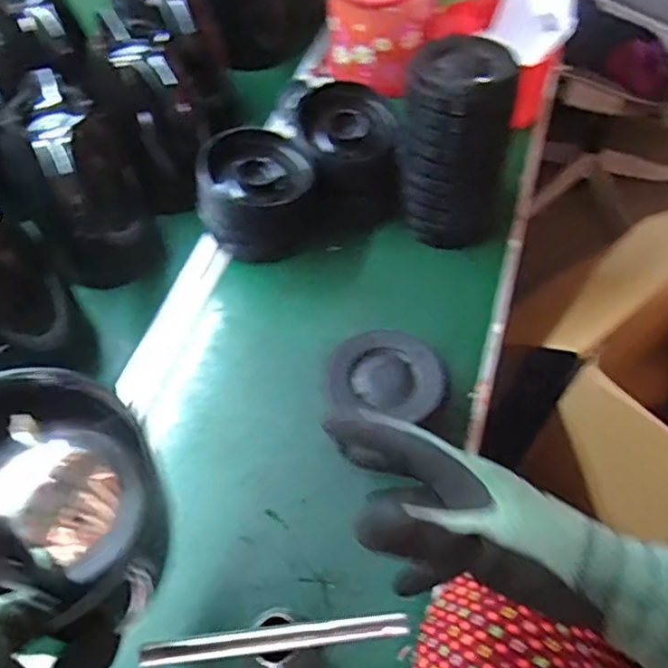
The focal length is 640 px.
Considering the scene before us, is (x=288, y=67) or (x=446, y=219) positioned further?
(x=288, y=67)

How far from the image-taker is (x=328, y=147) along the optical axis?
0.776 meters

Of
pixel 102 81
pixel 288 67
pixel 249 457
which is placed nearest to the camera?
pixel 249 457

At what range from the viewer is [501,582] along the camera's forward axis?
289 mm

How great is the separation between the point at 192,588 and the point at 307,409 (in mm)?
207

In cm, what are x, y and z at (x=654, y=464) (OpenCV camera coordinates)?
(35.2, 14.4, 68.9)

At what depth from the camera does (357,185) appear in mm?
810

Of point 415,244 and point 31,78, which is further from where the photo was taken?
point 415,244

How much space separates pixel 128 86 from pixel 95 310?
0.258 m

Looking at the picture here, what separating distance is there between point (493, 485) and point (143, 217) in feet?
1.904

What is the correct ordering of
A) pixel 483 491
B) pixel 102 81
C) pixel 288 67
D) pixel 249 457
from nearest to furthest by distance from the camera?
pixel 483 491
pixel 249 457
pixel 102 81
pixel 288 67

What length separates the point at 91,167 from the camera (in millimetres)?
684

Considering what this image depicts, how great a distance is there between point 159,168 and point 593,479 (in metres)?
0.647

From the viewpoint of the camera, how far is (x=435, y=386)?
1.983 feet

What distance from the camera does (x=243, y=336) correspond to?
0.725 metres

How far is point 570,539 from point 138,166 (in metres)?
0.639

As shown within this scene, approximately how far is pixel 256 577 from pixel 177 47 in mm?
596

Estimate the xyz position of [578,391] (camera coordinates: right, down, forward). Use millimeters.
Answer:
(282, 66, 726)

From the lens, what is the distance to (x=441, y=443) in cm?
33.7

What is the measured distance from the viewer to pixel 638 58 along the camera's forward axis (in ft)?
4.261

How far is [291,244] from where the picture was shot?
0.792 metres

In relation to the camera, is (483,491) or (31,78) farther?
(31,78)

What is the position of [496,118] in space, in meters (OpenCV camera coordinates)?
(0.173, -0.229, 0.680)
